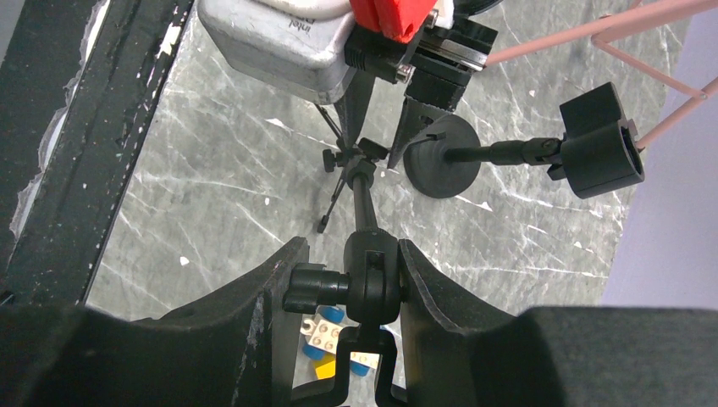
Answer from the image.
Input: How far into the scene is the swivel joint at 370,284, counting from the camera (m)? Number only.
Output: 0.117
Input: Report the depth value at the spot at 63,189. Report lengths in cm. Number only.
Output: 34.4
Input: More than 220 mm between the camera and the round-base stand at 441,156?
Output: Yes.
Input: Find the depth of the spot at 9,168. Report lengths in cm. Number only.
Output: 32.7
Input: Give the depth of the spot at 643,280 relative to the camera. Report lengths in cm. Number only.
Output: 57.4
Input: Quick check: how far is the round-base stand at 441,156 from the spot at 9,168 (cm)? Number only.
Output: 43.9
